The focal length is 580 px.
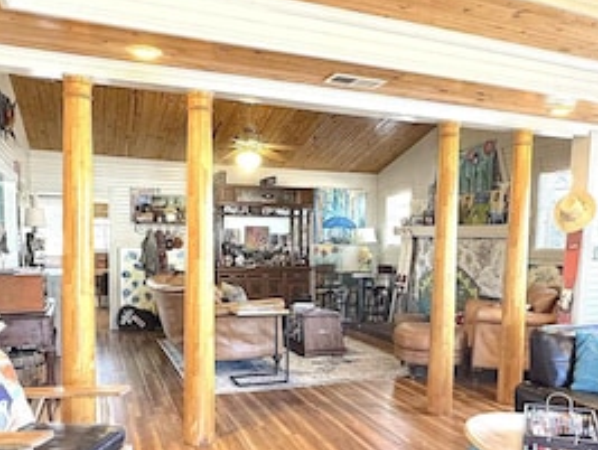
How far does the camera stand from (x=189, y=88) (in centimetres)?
388

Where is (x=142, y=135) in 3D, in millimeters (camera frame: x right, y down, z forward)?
(-2136, -1178, 8481)

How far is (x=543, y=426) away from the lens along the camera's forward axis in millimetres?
2544

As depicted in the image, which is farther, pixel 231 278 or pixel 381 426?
pixel 231 278

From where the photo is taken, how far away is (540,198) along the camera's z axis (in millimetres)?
7110

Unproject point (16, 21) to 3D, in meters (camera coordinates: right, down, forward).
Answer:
(-1.36, -0.97, 3.09)

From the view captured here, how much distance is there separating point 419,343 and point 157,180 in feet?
17.5

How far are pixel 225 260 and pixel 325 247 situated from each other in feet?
6.11

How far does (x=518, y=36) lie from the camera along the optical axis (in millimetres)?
3599

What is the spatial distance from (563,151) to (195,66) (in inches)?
188

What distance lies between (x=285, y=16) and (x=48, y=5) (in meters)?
1.16

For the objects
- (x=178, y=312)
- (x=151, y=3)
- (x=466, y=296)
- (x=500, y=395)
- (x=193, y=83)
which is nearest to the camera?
(x=151, y=3)

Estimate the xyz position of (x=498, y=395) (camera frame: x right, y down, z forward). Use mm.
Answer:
(1858, 1592, 5091)

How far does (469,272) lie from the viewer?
26.3ft

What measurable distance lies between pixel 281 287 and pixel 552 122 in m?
5.48

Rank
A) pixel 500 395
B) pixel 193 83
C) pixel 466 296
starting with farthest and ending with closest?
1. pixel 466 296
2. pixel 500 395
3. pixel 193 83

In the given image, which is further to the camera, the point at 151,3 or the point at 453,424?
the point at 453,424

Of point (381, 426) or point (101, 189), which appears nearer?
point (381, 426)

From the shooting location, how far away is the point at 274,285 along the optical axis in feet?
30.8

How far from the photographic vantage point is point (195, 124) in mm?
3950

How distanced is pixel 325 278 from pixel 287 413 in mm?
5425

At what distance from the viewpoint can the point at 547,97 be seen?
4.12 meters

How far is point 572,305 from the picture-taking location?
5.12 metres
